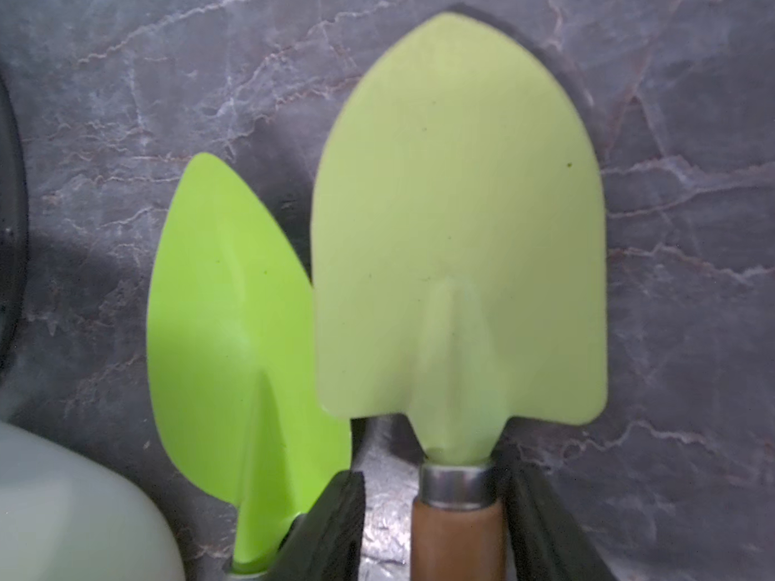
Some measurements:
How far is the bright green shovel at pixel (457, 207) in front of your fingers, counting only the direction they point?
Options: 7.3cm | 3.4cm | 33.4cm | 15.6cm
3.4cm

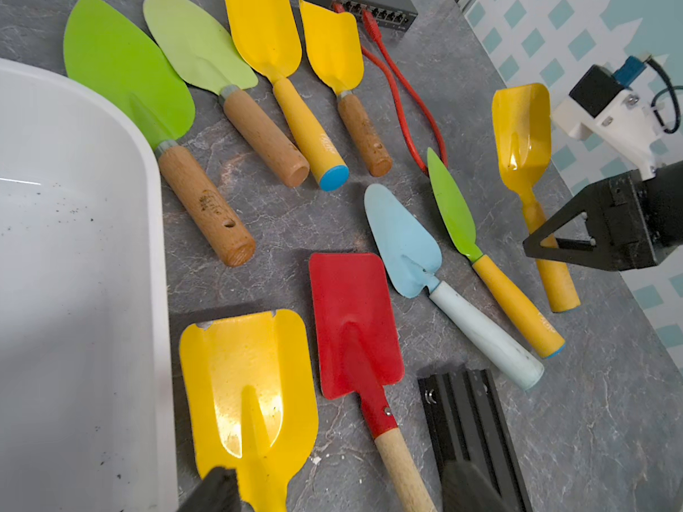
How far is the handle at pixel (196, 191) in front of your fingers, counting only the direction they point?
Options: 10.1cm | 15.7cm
15.7cm

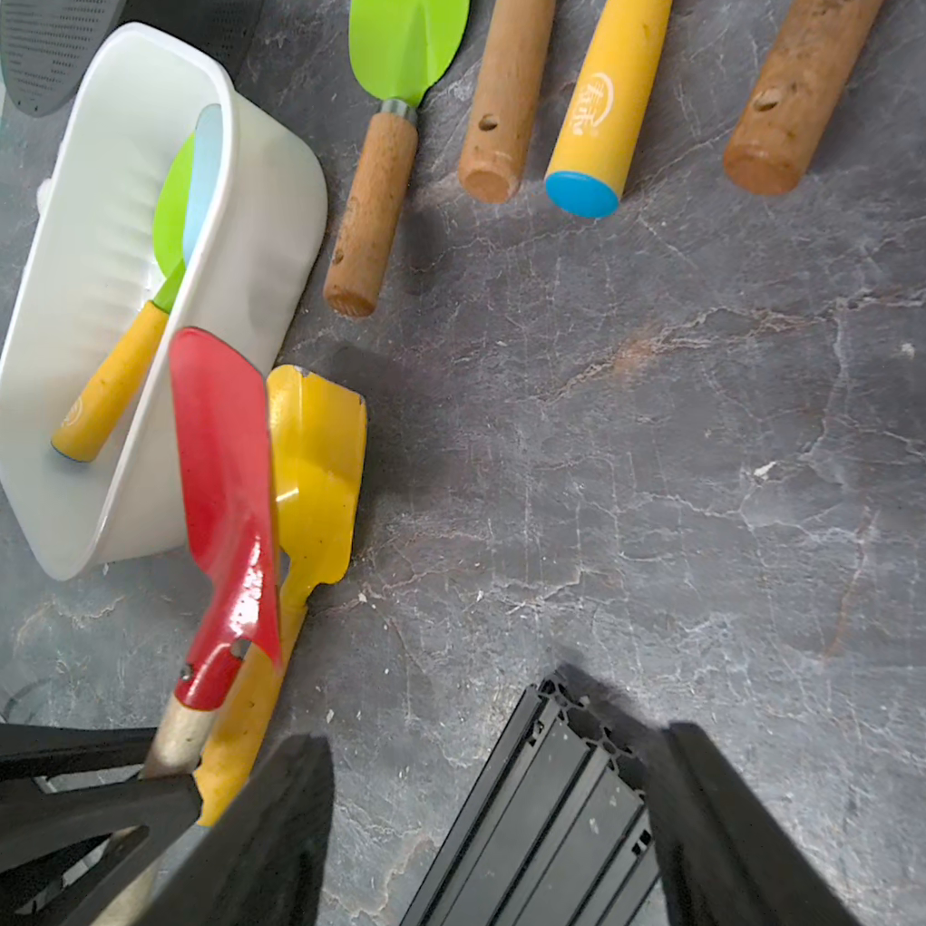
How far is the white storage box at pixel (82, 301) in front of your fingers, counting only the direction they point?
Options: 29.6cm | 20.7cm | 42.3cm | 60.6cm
29.6cm

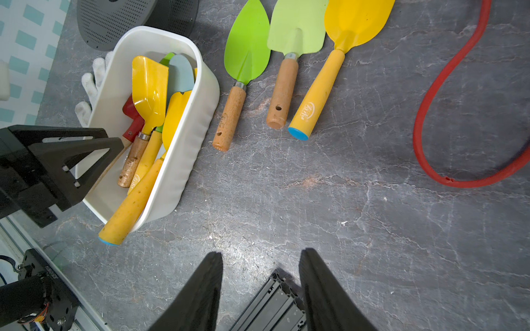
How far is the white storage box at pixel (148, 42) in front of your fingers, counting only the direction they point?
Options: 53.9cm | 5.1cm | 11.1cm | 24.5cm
24.5cm

